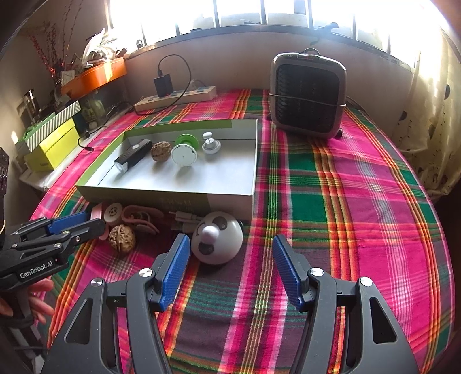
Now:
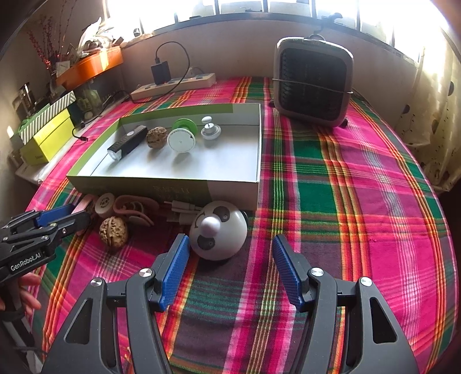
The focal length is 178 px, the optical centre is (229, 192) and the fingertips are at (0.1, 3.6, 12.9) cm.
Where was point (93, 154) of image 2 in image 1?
[100, 166]
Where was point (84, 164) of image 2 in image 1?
[92, 175]
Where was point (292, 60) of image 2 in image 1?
[287, 76]
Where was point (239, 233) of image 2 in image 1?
[236, 240]
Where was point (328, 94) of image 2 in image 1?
[322, 108]
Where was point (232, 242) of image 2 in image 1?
[229, 248]
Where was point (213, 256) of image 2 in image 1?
[212, 261]
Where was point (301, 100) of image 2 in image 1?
[296, 114]
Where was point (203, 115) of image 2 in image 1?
[204, 131]
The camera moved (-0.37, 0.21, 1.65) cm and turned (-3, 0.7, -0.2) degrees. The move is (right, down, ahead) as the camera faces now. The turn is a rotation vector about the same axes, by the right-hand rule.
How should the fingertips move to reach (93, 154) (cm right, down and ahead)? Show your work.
Same point in image 1: (100, 166)
Lens distortion: too large to triangulate
Depth by eye ≈ 20.2 cm
Right of the camera ≈ -20.1 cm
Down from the camera ≈ -5.6 cm
Offset = (right, down, depth) - fingertips = (-20.1, -5.6, 20.2) - (0.1, 3.6, 12.9) = (-20.2, -9.2, 7.3) cm
Between the fingers? no
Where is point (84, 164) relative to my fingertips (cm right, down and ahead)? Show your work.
Same point in image 1: (92, 175)
Lens distortion: too large to triangulate
Depth by eye ≈ 18.7 cm
Right of the camera ≈ -20.5 cm
Down from the camera ≈ -3.9 cm
Offset = (right, down, depth) - fingertips = (-20.5, -3.9, 18.7) - (0.1, 3.6, 12.9) = (-20.6, -7.5, 5.8) cm
Between the fingers? no
